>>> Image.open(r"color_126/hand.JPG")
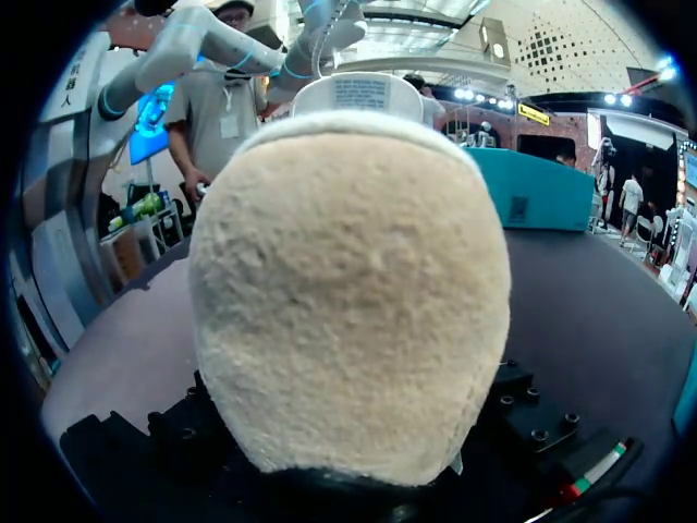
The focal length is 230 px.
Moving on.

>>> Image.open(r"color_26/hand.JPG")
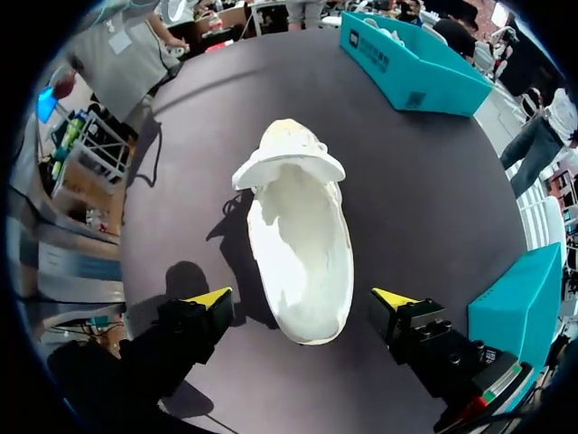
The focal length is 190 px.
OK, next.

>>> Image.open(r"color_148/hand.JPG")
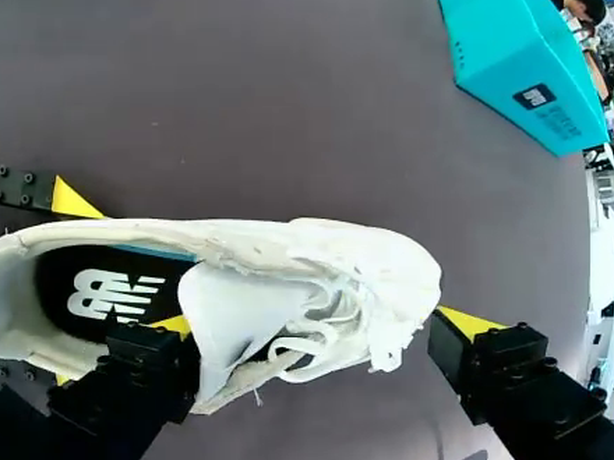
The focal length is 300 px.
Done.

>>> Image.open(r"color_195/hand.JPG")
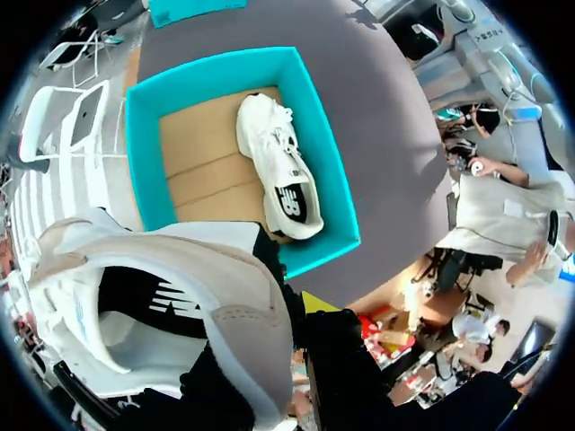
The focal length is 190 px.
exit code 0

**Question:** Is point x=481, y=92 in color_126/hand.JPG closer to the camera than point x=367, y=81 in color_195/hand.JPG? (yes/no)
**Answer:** No.

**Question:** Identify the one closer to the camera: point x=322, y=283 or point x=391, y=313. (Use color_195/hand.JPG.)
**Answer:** Point x=322, y=283.

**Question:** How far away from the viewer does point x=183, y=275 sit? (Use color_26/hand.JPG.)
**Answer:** 251 mm.

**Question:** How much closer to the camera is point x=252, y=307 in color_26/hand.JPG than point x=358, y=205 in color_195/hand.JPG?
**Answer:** 206 mm.

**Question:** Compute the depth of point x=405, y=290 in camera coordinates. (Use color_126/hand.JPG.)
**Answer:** 43 mm.

